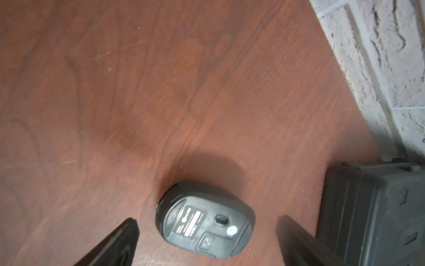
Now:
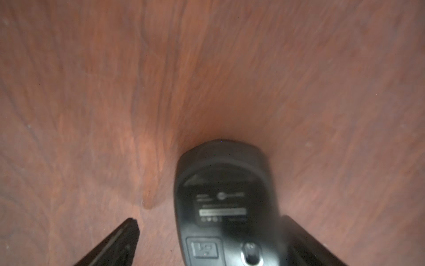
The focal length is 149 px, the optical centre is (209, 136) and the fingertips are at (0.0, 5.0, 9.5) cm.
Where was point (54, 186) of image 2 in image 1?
[73, 184]
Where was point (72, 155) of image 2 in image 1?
[106, 161]
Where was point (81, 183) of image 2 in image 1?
[101, 185]
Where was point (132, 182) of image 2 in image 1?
[144, 190]
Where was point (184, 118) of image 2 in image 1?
[195, 154]
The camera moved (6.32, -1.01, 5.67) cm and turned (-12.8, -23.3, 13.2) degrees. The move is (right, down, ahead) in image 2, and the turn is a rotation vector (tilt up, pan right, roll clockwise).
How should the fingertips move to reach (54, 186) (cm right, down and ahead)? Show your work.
Match in image 1: (73, 184)
Lens distortion: small
Without the rotation = (73, 184) rotated by (12.8, 23.3, -13.2) degrees = (168, 159)
Parallax in x = 168 - 54 = 114 px
Pixels from centre = 168 - 209 = -41 px
Depth = (focal length * move right - pixels from centre * move ahead) / parallax = (149 * 6.32 - (-41) * 5.67) / 114 = (941.68 - (-232.47)) / 114 = 1174.15 / 114 = 10.3 cm
Right of the camera ~ -10.7 cm
Down from the camera ~ 3.2 cm
From the fingertips = (right, down, depth) - fingertips = (-10.7, 3.2, 10.3) - (0.0, 5.0, 9.5) = (-10.7, -1.8, 0.8) cm
If I closed now, would that point be between the fingertips? no
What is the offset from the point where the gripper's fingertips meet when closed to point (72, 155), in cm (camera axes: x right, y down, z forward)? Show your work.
Match in image 1: (106, 161)
Lens distortion: small
Without the rotation = (106, 161) rotated by (12.8, 23.3, -13.2) degrees = (183, 139)
Parallax in x = 183 - 72 = 111 px
Pixels from centre = 183 - 209 = -26 px
Depth = (focal length * move right - pixels from centre * move ahead) / parallax = (149 * 6.32 - (-26) * 5.67) / 111 = (941.68 - (-147.42)) / 111 = 1089.1 / 111 = 9.8 cm
Right of the camera ~ -9.0 cm
Down from the camera ~ 1.1 cm
From the fingertips = (right, down, depth) - fingertips = (-9.0, 1.1, 9.8) - (0.0, 5.0, 9.5) = (-9.0, -3.9, 0.3) cm
If I closed now, would that point be between the fingertips? no
